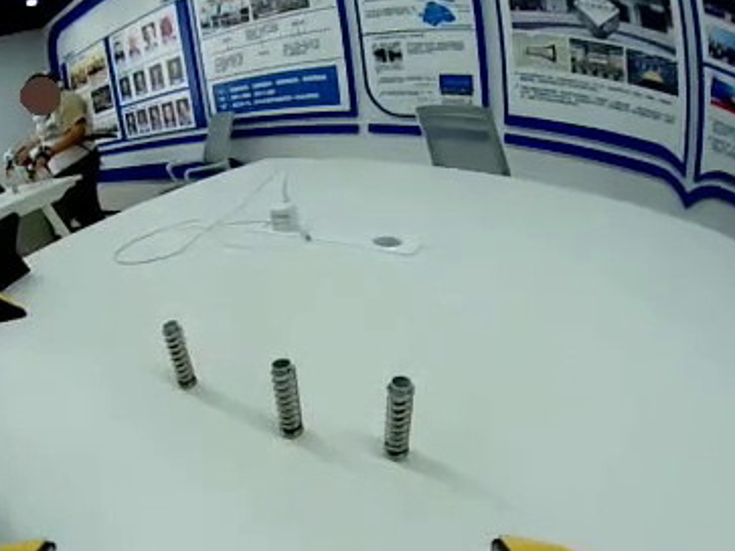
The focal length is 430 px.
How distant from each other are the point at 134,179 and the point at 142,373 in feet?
12.63

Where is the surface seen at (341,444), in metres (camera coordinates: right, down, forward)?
(-0.015, 0.109, 0.262)

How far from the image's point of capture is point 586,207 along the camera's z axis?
2.670 feet

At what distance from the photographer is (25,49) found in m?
3.04

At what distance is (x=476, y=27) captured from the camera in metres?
1.83

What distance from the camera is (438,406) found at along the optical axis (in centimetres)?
29.6

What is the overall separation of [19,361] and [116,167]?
3951 millimetres

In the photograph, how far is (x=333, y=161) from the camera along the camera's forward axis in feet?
4.04

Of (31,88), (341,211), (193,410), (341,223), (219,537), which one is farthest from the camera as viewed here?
(31,88)

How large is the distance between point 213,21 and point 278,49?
23.45 inches

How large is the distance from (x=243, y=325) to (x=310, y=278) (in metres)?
0.12

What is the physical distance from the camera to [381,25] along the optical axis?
2032 mm

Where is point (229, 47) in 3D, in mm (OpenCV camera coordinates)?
(-819, -1571, 2477)

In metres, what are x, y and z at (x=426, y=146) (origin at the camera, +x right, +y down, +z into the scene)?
(0.339, -0.702, 2.252)

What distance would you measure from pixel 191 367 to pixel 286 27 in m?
2.53

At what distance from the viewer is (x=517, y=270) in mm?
513

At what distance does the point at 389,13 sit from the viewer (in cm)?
198.2

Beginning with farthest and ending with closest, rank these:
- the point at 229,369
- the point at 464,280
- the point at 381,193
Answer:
the point at 381,193, the point at 464,280, the point at 229,369

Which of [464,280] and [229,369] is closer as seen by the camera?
[229,369]

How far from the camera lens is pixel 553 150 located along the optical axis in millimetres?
1929

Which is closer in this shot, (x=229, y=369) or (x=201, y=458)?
(x=201, y=458)

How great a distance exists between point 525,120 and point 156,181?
2.97 m

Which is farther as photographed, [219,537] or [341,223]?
[341,223]
